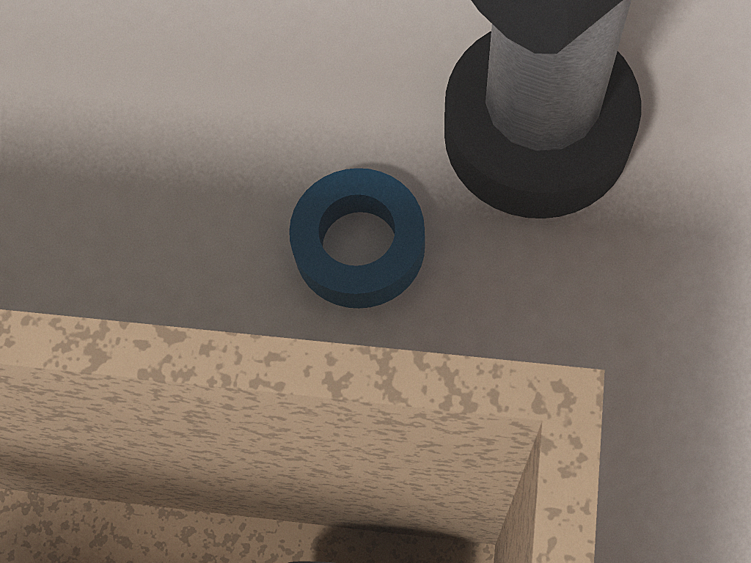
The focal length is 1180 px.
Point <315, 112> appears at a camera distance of 53.1cm.
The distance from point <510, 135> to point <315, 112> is 9.8cm.
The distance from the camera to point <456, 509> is 38.9cm.
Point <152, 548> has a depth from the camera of 46.6cm.
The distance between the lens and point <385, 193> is 49.5cm.
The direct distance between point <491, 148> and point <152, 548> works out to 21.1cm.
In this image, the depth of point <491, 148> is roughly 48.2cm.
